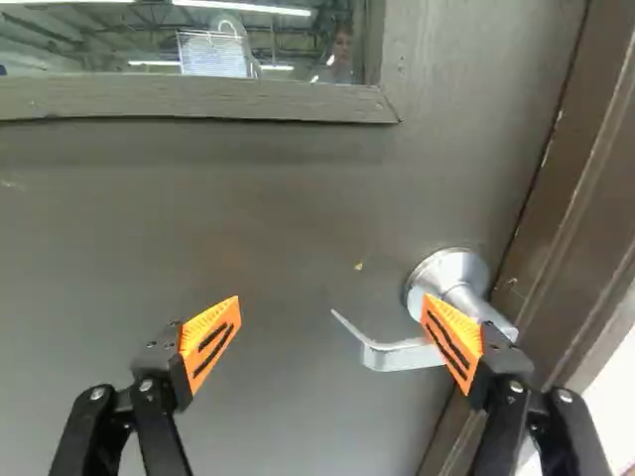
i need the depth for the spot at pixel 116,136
The depth is 14.5 centimetres.

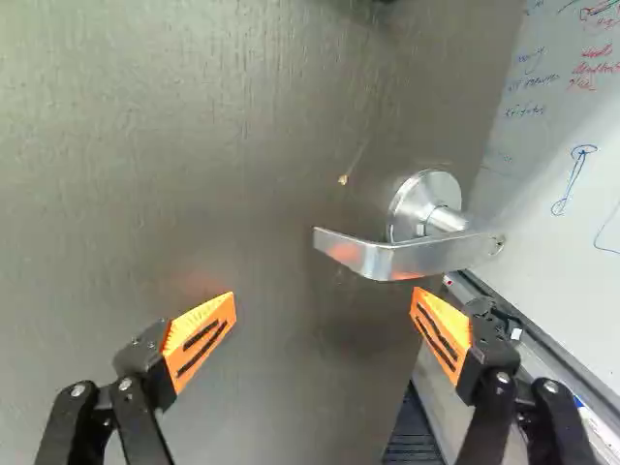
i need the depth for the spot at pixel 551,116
The depth is 52.3 centimetres.

